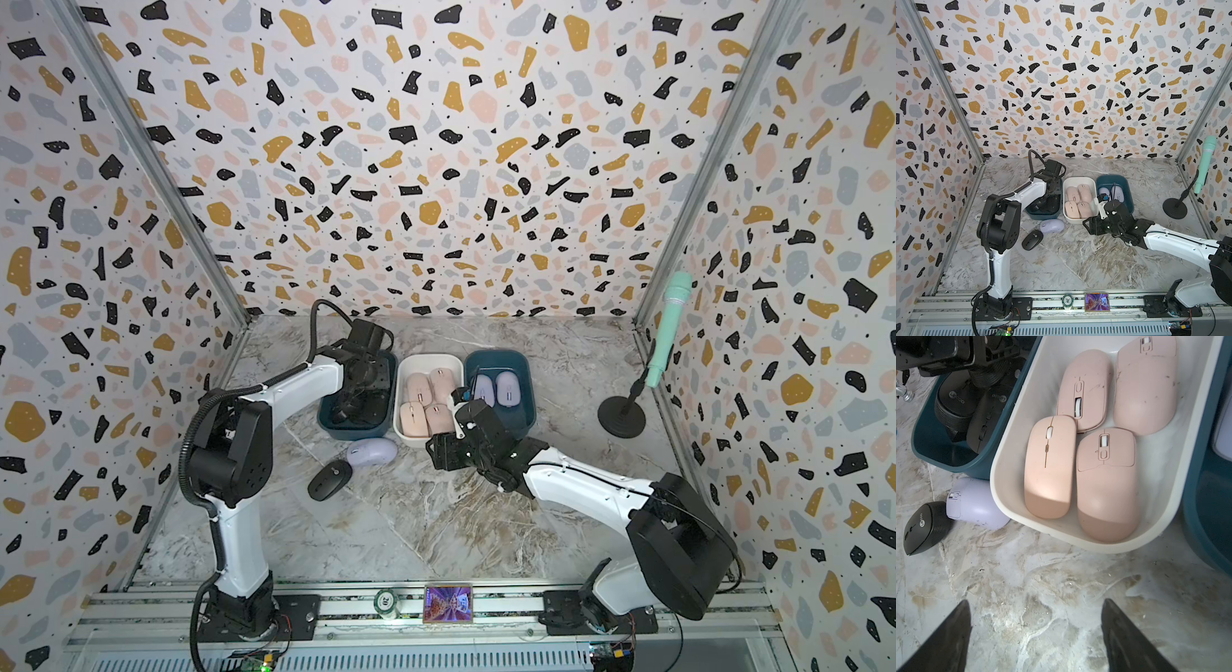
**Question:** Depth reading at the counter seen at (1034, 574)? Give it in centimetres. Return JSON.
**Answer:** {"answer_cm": 21.3}

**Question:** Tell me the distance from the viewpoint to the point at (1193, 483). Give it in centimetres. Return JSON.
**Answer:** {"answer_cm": 13.2}

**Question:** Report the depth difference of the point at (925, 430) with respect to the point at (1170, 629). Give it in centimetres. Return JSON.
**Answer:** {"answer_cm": 8.8}

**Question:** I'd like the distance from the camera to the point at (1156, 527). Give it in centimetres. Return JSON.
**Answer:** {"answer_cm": 13.2}

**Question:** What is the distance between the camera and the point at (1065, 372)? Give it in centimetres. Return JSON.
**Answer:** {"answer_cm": 23.1}

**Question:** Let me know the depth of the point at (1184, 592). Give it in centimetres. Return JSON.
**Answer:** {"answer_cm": 17.5}

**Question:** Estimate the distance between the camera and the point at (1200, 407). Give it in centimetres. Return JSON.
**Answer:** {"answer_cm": 14.3}

